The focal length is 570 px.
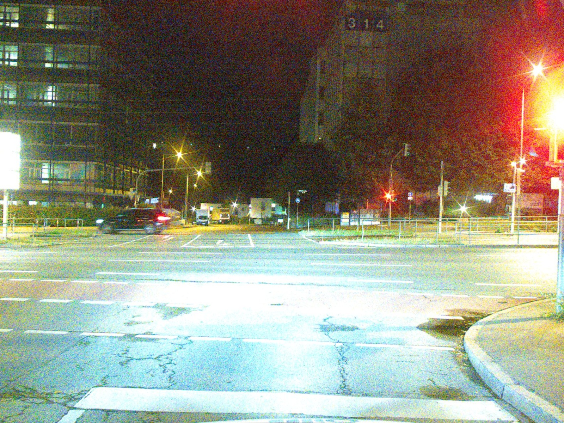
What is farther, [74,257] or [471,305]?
[74,257]

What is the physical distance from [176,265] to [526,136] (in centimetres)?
4179

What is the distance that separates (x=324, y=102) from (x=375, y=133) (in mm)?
24661

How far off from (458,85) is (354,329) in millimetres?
50082

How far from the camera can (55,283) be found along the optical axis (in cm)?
1167

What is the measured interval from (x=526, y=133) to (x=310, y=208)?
22422 mm

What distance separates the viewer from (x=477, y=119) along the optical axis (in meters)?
52.0

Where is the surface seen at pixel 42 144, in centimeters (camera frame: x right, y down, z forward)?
(-2479, -662, 5887)

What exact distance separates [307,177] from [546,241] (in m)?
34.6

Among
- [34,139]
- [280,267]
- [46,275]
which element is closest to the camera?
[46,275]

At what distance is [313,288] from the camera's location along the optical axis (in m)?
11.8

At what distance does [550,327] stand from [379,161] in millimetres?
45383

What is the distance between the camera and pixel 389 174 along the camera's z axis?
51.4 metres

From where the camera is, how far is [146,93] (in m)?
79.5

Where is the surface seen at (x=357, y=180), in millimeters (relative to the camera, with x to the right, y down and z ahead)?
(7259, -2841, 54877)

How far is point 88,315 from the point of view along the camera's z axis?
838 cm

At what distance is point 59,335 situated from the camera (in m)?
6.91

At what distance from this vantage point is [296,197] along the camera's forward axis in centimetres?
5943

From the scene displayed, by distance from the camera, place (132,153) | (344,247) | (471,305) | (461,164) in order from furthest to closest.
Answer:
(132,153) > (461,164) > (344,247) > (471,305)

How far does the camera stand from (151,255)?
19.3 meters

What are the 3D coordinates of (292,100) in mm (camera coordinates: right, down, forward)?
(491, -5116, 27417)

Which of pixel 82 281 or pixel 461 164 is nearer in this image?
pixel 82 281

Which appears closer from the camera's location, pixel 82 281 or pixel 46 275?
pixel 82 281
